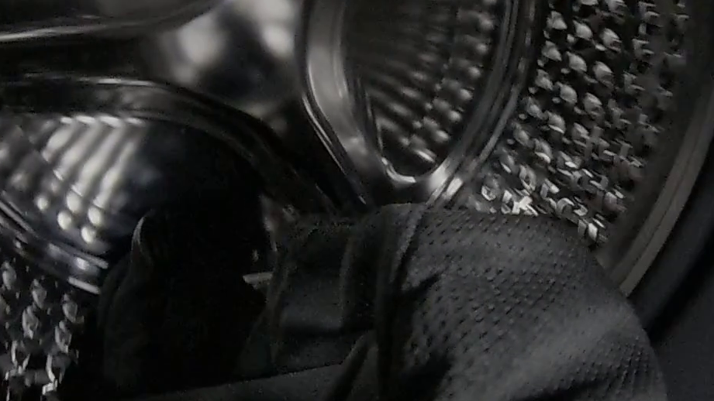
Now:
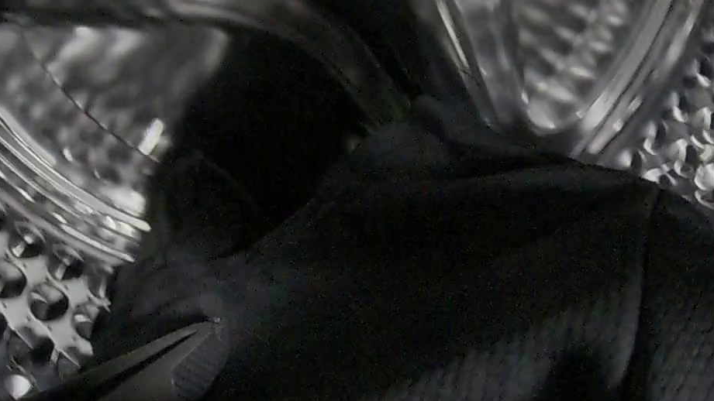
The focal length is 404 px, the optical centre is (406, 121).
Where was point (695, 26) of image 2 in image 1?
[517, 102]
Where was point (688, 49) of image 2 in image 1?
[512, 119]
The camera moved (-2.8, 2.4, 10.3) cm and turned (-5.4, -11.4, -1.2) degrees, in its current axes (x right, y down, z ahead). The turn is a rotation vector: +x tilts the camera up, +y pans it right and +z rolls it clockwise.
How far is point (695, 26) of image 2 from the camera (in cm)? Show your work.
In image 1: (517, 102)
Lens distortion: too large to triangulate
Depth by eye: about 24.5 cm
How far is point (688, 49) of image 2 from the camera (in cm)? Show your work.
In image 1: (512, 119)
Lens distortion: too large to triangulate
Depth by eye: about 25.0 cm
